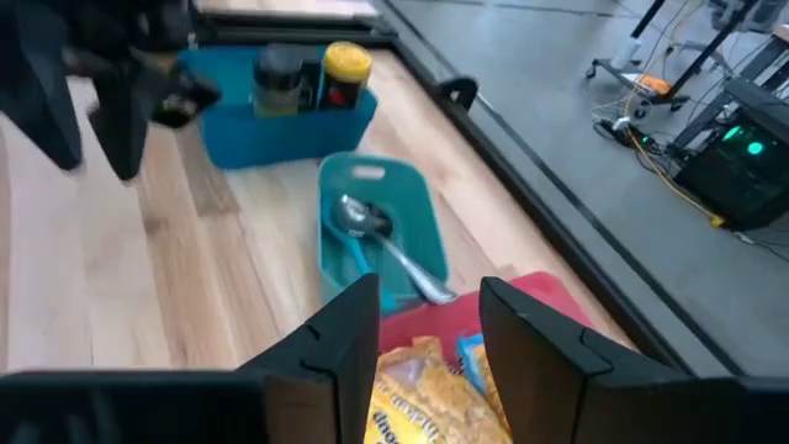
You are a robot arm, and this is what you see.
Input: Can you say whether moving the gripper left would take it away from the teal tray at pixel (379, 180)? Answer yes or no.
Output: no
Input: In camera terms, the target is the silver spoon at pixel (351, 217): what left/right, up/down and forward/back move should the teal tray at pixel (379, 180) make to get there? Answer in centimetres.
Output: left: 2.5 centimetres, down: 3.9 centimetres, back: 2.5 centimetres
